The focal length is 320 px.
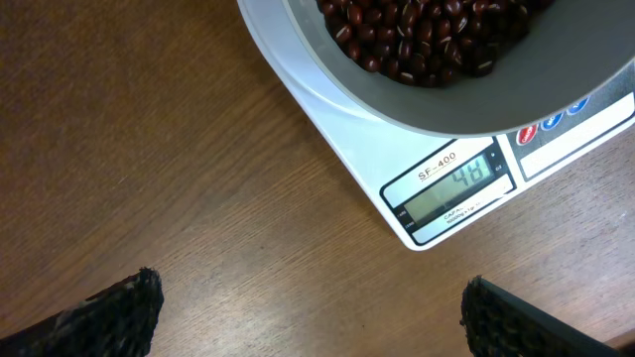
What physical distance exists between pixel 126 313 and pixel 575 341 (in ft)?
0.317

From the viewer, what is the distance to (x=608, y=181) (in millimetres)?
212

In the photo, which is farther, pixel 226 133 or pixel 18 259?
pixel 18 259

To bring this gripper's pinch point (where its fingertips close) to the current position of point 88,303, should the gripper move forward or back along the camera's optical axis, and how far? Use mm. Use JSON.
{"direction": "back", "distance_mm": 25}

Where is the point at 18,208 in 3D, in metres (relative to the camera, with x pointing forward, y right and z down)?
(0.190, -0.179, 0.017)

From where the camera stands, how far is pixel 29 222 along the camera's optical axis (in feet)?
0.637

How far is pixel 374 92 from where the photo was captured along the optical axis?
0.107 metres

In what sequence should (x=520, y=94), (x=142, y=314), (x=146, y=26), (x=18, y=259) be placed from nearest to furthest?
(x=142, y=314) < (x=520, y=94) < (x=146, y=26) < (x=18, y=259)

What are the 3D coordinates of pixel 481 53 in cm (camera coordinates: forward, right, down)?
(12.4, 6.3, -4.9)

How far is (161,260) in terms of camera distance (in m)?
0.211

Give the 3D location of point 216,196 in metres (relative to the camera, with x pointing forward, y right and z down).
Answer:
(0.196, -0.062, 0.011)

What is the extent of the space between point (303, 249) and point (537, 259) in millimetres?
172

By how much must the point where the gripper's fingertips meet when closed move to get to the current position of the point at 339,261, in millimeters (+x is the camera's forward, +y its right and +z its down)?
(127, 16, 23)

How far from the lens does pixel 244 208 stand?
20.1 centimetres

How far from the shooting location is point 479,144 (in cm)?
17.2

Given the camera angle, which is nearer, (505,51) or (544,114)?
(544,114)

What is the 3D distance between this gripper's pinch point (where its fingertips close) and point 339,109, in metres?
0.088

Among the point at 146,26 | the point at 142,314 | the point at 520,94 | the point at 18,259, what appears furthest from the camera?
the point at 18,259

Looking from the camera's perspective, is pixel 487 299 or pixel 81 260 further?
pixel 81 260

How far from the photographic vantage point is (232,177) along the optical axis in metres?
0.192

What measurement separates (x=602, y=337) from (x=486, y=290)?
29.0 centimetres

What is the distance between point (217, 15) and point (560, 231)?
0.849 ft

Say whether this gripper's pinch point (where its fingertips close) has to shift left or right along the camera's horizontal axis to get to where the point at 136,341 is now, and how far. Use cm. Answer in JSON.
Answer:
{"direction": "left", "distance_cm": 4.6}

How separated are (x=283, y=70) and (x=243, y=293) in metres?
0.159

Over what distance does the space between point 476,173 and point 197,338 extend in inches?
8.93

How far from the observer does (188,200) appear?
196 mm

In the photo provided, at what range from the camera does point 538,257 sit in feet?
0.765
